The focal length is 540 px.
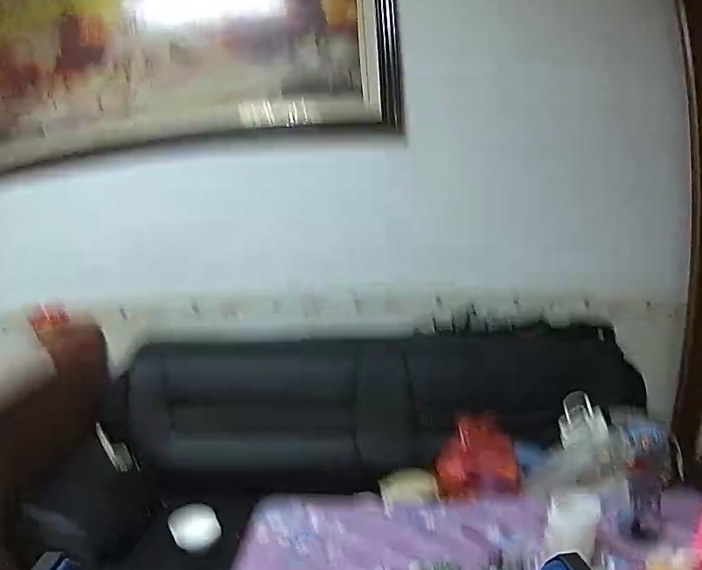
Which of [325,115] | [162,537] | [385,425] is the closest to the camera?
[162,537]

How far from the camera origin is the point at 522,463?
1.502m

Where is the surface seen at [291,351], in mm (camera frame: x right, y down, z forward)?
(-199, 220, 1787)

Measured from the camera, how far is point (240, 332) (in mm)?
1957

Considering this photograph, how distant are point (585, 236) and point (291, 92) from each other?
120.6 centimetres

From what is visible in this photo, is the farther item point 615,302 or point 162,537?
point 615,302

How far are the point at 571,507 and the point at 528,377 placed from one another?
1055 millimetres

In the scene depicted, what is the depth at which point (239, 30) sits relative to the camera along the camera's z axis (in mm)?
1820

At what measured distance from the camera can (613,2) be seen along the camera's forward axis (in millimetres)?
1827

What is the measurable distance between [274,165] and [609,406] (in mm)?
1458

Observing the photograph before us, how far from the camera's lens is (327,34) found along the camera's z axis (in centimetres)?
183.0

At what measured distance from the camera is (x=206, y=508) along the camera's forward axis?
4.722ft

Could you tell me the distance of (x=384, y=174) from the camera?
191.1 cm

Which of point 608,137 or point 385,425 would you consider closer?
point 385,425

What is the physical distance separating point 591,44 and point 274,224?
4.764 feet

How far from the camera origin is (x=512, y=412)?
67.50 inches

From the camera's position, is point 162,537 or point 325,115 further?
point 325,115

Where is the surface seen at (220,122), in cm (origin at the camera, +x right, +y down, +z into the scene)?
(-45.5, -60.4, 186.1)

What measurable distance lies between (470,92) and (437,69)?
0.475 ft

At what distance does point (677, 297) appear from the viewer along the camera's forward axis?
1.973 m

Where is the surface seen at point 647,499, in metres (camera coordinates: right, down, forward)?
(0.523, 0.340, 0.774)

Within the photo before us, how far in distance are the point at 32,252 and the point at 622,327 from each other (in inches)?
94.19

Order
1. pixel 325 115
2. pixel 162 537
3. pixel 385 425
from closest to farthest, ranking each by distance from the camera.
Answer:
pixel 162 537, pixel 385 425, pixel 325 115
